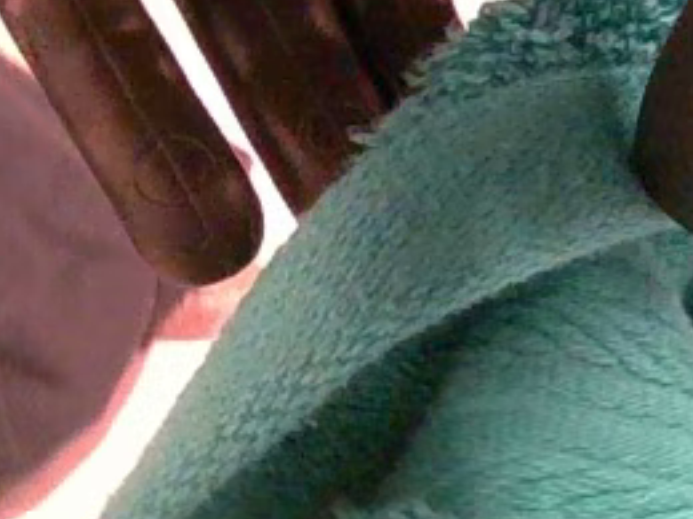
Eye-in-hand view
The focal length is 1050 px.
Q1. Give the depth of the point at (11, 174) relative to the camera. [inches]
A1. around 13.8in

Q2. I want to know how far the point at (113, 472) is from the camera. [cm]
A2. around 32.1cm

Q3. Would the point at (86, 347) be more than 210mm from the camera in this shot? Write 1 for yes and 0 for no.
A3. 1

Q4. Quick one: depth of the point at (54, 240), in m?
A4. around 0.342m

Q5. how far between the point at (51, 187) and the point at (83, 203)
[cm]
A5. around 1.1cm

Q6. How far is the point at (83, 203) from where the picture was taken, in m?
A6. around 0.356m

